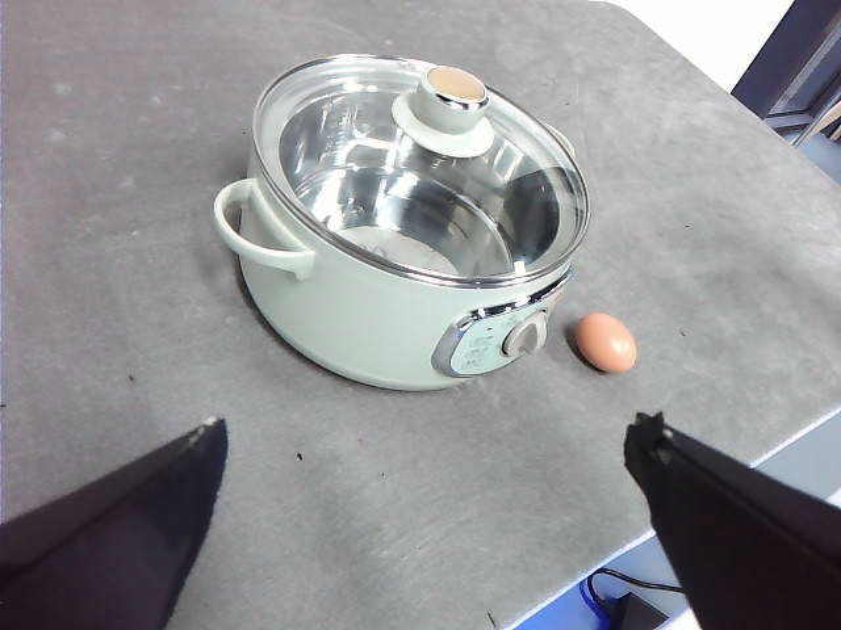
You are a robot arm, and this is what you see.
[request] Left or right: where is the knob at (527, 337) relative to the jaws? Tell me briefly.
[reply] The knob at (527, 337)? right.
[request] The egg at (606, 341) is to the right of the end effector, true? Answer yes or no.
[reply] yes
[request] How much left-right adjustment before the fingers are lined up with the lid at (404, 204)? Tell me briefly.
[reply] For the lid at (404, 204): 23 millimetres left.
[request] Along the gripper's pointing direction, how far is the fingertip plane from the egg at (606, 341)? Answer in a sentence.
[reply] I'd say 349 millimetres.
[request] How far to go forward till I'm level with the lid at (404, 204)? Tell me briefly.
[reply] About 416 millimetres.
[request] if the hand moves 140 millimetres straight ahead, does it still fall short of the knob at (527, 337)
Answer yes or no.
[reply] yes
